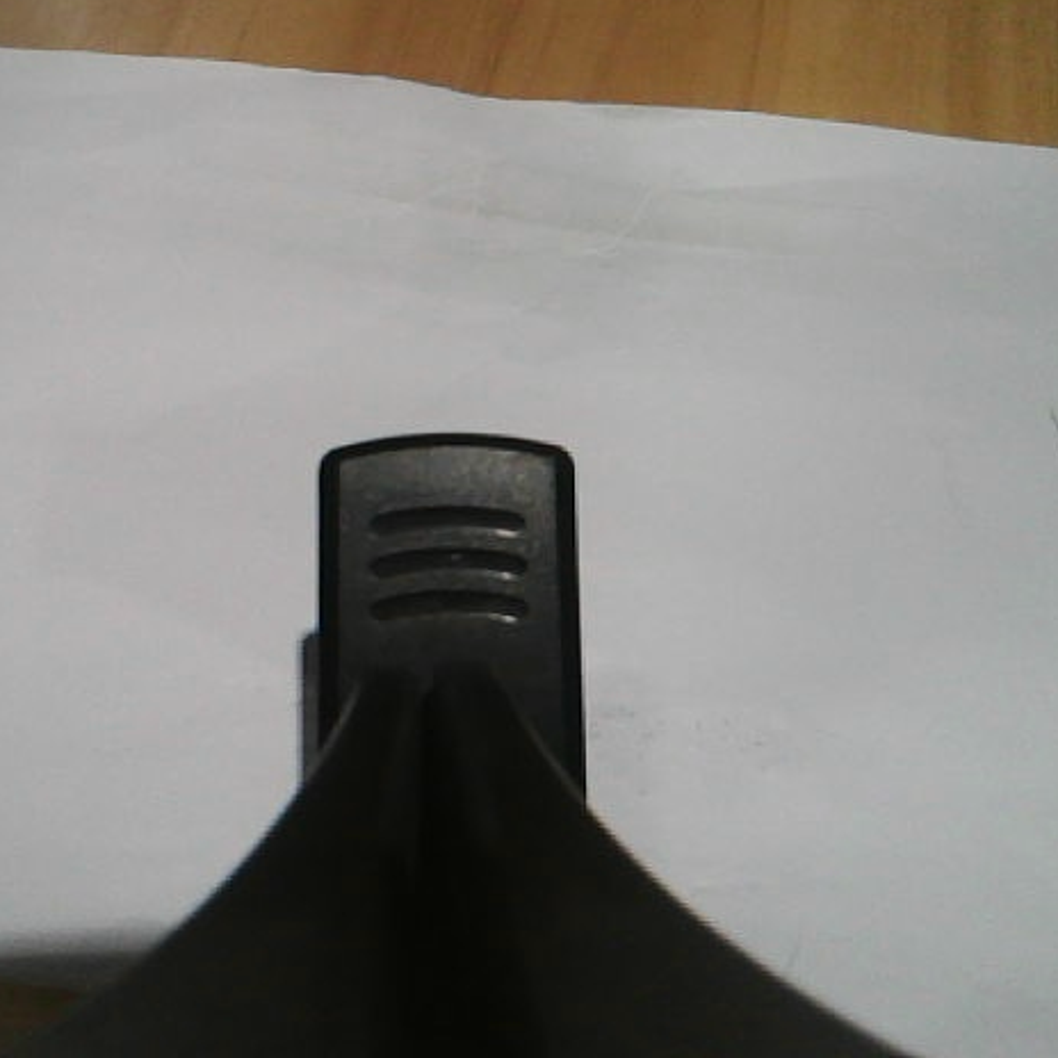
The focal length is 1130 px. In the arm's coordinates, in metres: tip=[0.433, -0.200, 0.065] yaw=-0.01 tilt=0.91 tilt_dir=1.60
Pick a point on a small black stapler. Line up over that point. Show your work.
Small black stapler: pixel (452, 591)
Spot straight below the gripper: (436, 881)
Offset right in the picture ≈ 0.003 m
Offset up in the picture ≈ 0.017 m
Picture right, in the arm's axes = (cos(yaw), sin(yaw)) = (cos(-0.01), sin(-0.01)) = (1.000, -0.010)
Picture up, in the arm's axes = (-sin(yaw), cos(yaw)) = (0.010, 1.000)
Move = offset right × picture right + offset up × picture up = 0.003 × (1.000, -0.010) + 0.017 × (0.010, 1.000) = (0.003, 0.017) m
New position = tip + move = (0.433, -0.200) + (0.003, 0.017) = (0.436, -0.183) m
Length of the move = √(0.003² + 0.017²) = 0.017 m
Lined up already (within 0.02 m)? 0.017 < 0.02, so yes
